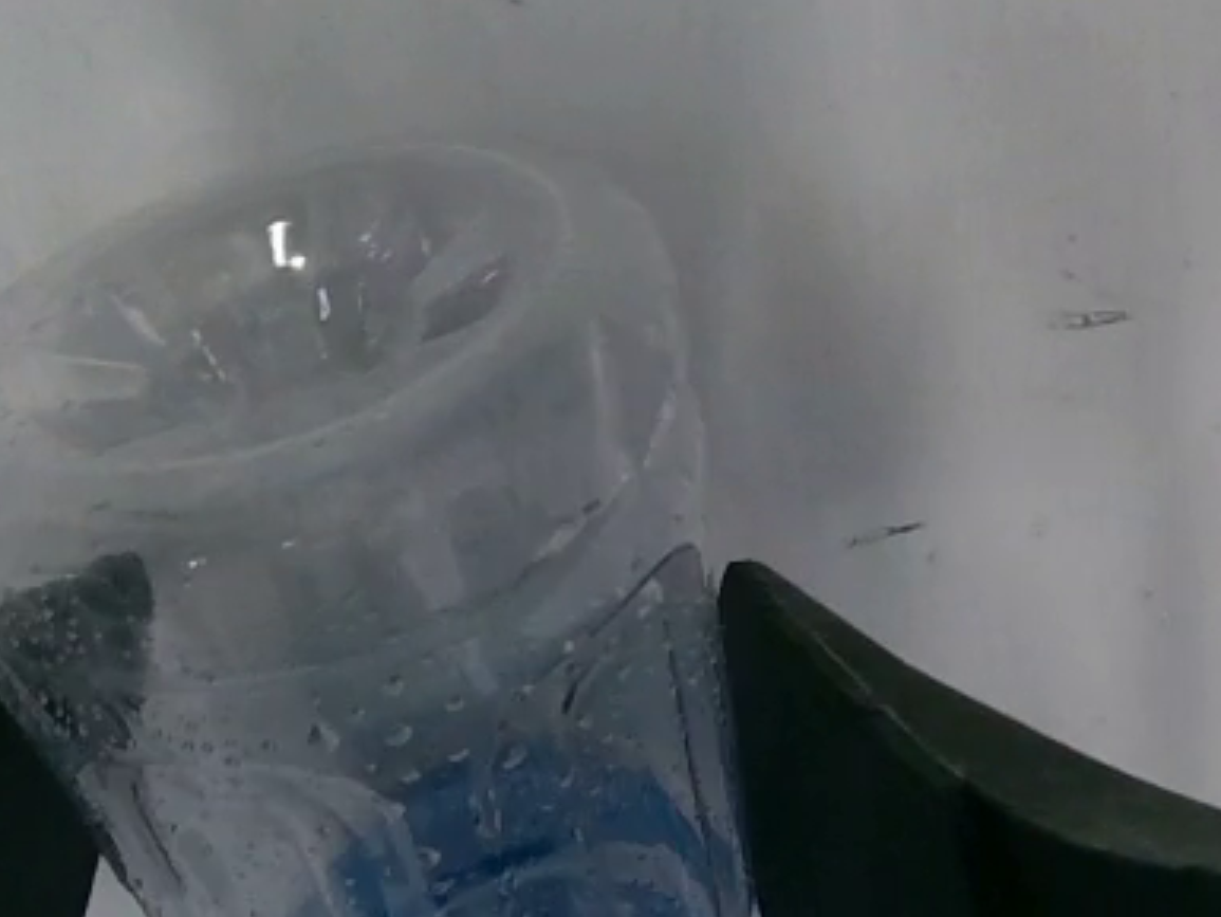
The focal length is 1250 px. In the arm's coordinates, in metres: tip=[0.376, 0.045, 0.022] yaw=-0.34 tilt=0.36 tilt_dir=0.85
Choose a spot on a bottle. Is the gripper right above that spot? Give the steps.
Bottle: at (309, 480)
Going straight down, the gripper lands at: (426, 585)
Error right in the picture ≈ -0.012 m
Error up in the picture ≈ 0.031 m
Picture right, in the arm's axes = (cos(yaw), sin(yaw)) = (cos(-0.34), sin(-0.34)) = (0.943, -0.333)
Picture up, in the arm's axes = (-sin(yaw), cos(yaw)) = (0.333, 0.943)
Move = error right × picture right + error up × picture up = -0.012 × (0.943, -0.333) + 0.031 × (0.333, 0.943) = (-0.001, 0.033) m
Goal = tip + move = (0.376, 0.045) + (-0.001, 0.033) = (0.375, 0.078) m
Length of the move = √((-0.001)² + 0.033²) = 0.033 m
Lined up (within 0.02 m)? 0.033 ≥ 0.02, so no
